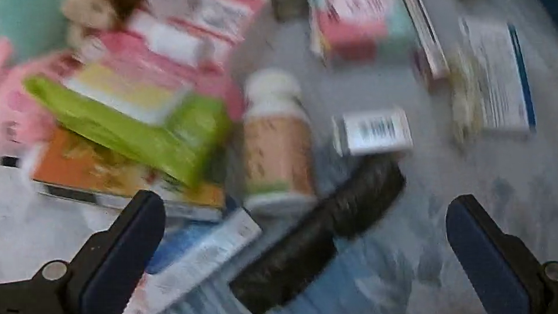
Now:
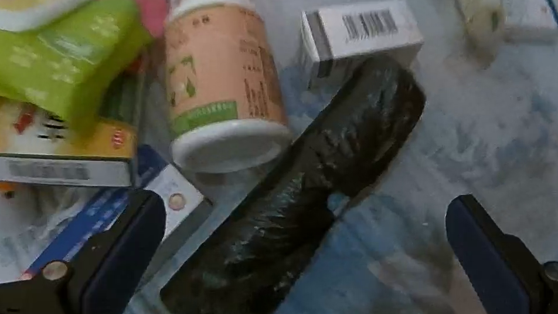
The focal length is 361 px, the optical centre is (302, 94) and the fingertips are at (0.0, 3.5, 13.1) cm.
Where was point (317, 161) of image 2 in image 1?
[330, 217]
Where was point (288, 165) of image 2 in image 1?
[312, 217]
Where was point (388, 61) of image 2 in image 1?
[384, 157]
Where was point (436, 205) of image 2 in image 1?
[406, 249]
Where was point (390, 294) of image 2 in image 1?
[366, 302]
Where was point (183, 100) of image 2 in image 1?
[256, 176]
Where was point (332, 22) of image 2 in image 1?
[352, 126]
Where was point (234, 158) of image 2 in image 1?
[281, 209]
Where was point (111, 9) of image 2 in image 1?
[209, 108]
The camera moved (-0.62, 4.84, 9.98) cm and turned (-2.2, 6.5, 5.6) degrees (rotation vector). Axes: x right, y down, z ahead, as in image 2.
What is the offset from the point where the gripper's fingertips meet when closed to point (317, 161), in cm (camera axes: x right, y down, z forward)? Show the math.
Match in image 1: (330, 217)
Lens distortion: too large to triangulate
Estimated depth ≈ 15.0 cm
Right of the camera = (x - centre x) · depth / focal length = (317 - 302) · 15.0 / 361 = 0.6 cm
Down from the camera = (y - centre y) · depth / focal length = (161 - 94) · 15.0 / 361 = 2.8 cm
From the fingertips = (right, down, depth) - fingertips = (0.6, 2.8, 15.0) - (0.0, 3.5, 13.1) = (0.6, -0.7, 1.9) cm
Would the fingertips close on that exact spot? no
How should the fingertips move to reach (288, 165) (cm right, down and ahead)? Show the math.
Match in image 1: (312, 217)
Lens distortion: too large to triangulate
Estimated depth ≈ 15.0 cm
Right of the camera = (x - centre x) · depth / focal length = (288 - 302) · 15.0 / 361 = -0.6 cm
Down from the camera = (y - centre y) · depth / focal length = (165 - 94) · 15.0 / 361 = 3.0 cm
From the fingertips = (right, down, depth) - fingertips = (-0.6, 3.0, 15.0) - (0.0, 3.5, 13.1) = (-0.6, -0.5, 1.9) cm
Would the fingertips close on that exact spot? no
